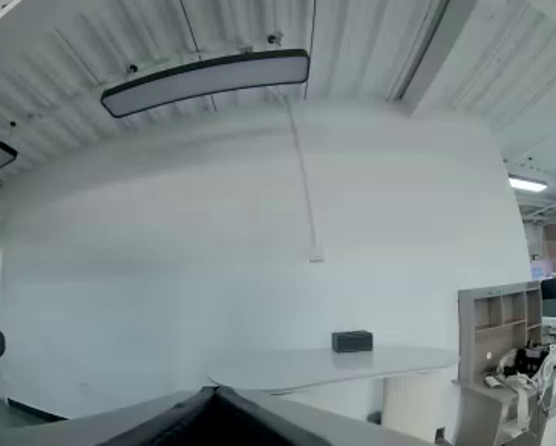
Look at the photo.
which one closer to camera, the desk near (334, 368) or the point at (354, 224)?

the desk near (334, 368)

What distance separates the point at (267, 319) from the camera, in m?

1.35 meters

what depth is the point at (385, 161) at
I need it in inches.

71 inches

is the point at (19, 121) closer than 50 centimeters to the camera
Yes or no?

no

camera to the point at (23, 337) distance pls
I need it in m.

1.10 meters

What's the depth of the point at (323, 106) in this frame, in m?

1.95 meters

